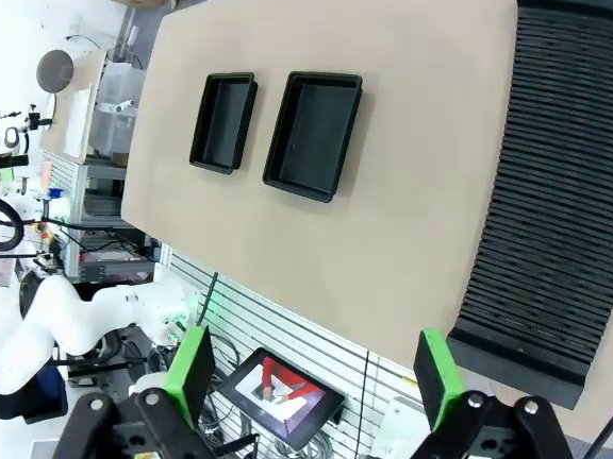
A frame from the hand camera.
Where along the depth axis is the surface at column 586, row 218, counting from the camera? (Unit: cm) 33.5 cm from the camera.
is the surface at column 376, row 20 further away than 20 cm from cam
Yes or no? yes
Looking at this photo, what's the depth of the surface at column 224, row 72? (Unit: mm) 685 mm from the camera.
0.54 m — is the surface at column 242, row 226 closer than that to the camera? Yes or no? no
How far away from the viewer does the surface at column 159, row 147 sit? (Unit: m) The depth is 0.879 m.
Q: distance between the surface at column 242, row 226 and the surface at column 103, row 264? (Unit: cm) Around 164.6 cm.
